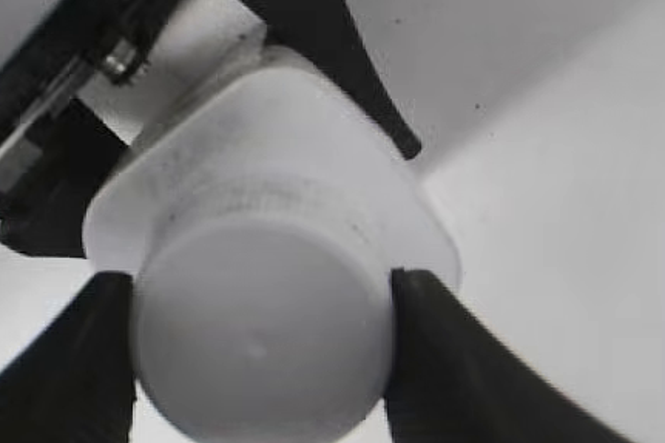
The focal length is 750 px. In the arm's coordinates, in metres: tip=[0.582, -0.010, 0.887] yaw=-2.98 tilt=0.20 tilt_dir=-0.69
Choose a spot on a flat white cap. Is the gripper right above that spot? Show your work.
Flat white cap: pixel (259, 354)
Going straight down, the gripper lands at: (263, 328)
Offset right in the picture ≈ 0.002 m
Offset up in the picture ≈ 0.005 m (measured parallel to the ground, though from here the point appears below the landing spot)
Picture right, in the arm's axes = (cos(yaw), sin(yaw)) = (cos(-2.98), sin(-2.98)) = (-0.987, -0.161)
Picture up, in the arm's axes = (-sin(yaw), cos(yaw)) = (0.161, -0.987)
Move = offset right × picture right + offset up × picture up = 0.002 × (-0.987, -0.161) + 0.005 × (0.161, -0.987) = (-0.001, -0.005) m
New position = tip + move = (0.582, -0.010) + (-0.001, -0.005) = (0.581, -0.015) m
Distance to move = √((-0.001)² + (-0.005)²) = 0.005 m
Lined up (within 0.02 m)? 0.005 < 0.02, so yes
